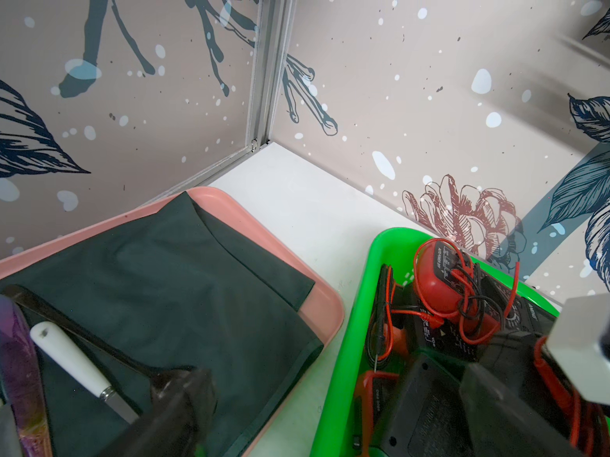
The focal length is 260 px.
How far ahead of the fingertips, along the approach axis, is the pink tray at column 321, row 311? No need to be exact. 18 centimetres.
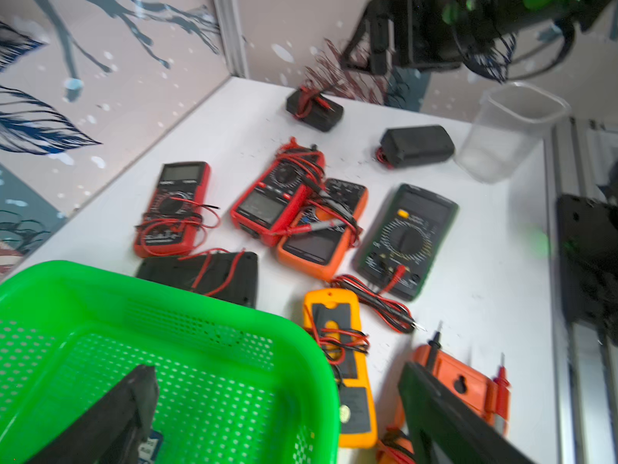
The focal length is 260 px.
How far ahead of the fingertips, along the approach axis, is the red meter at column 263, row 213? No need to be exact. 28 centimetres.
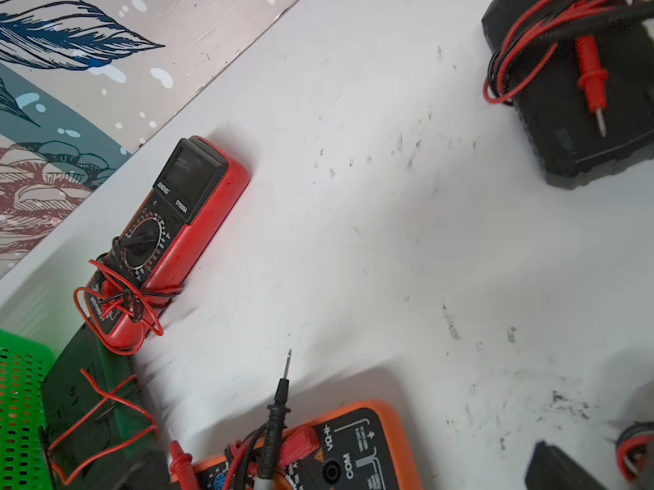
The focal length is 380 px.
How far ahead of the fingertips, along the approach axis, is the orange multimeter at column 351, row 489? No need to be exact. 6 centimetres.
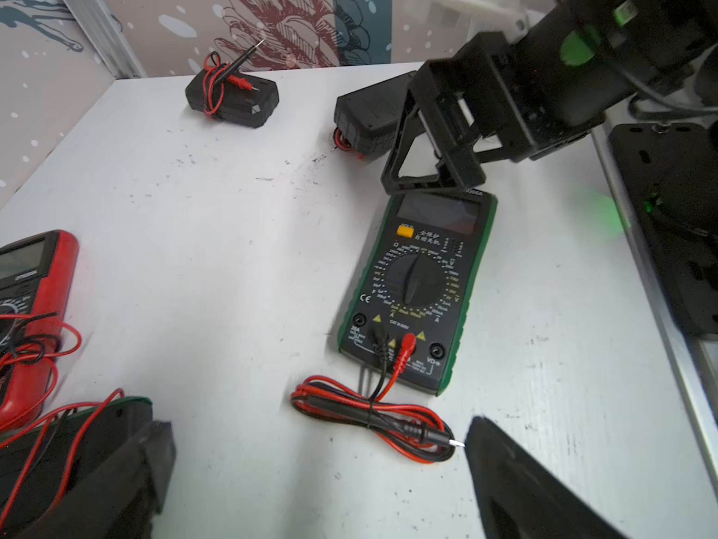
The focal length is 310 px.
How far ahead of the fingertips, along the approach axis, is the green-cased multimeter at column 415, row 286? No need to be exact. 13 centimetres.
